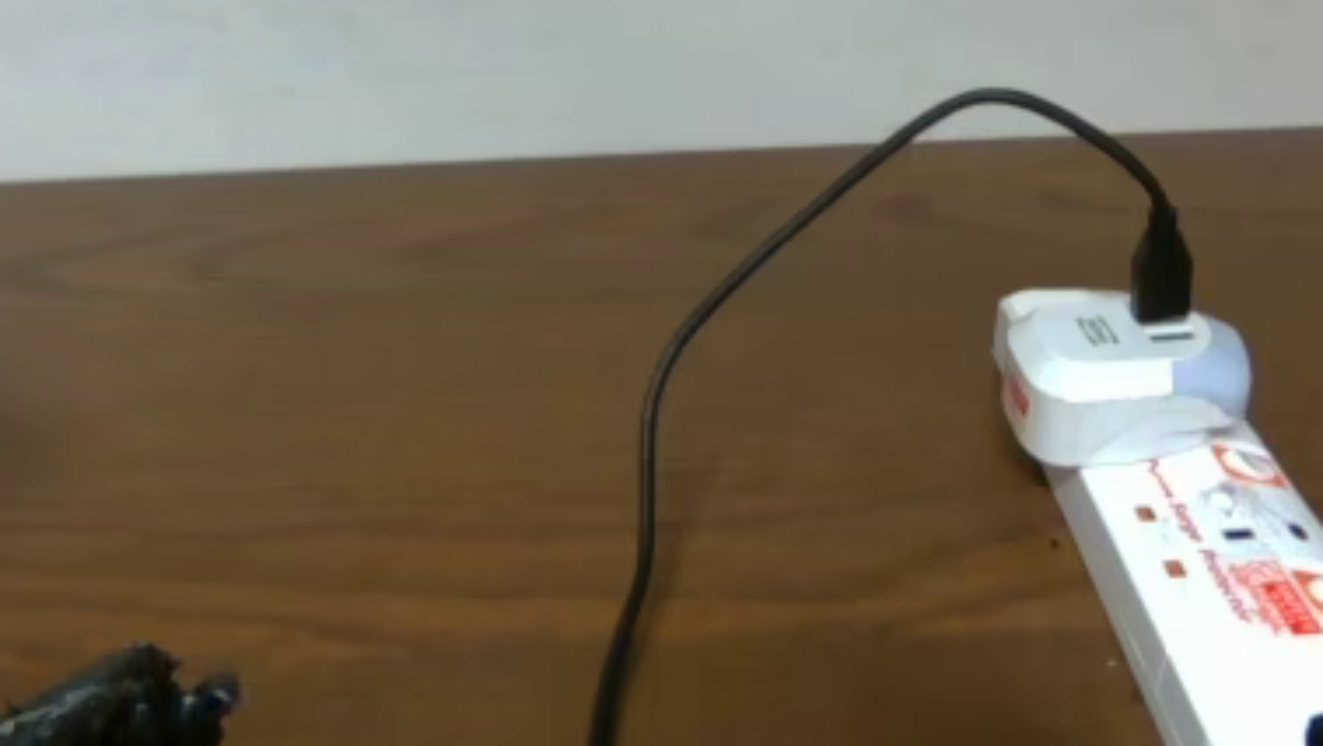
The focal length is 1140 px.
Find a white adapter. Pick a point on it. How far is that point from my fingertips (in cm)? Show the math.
Where the fingertips would meet: pixel (724, 744), depth ≈ 9.5 cm
White adapter: pixel (1233, 593), depth ≈ 29.5 cm
Forward = object depth - fingertip depth = 29.5 - 9.5 = 20.0 cm
Right of the fingertips ≈ 13.2 cm
Down from the fingertips ≈ 3.5 cm
Straight-line distance = sqrt(forward^2 + right^2 + down^2) = sqrt(20.0^2 + 13.2^2 + 3.5^2) = 24.2 cm
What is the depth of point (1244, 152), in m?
0.598
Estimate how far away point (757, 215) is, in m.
0.553
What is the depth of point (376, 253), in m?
0.536
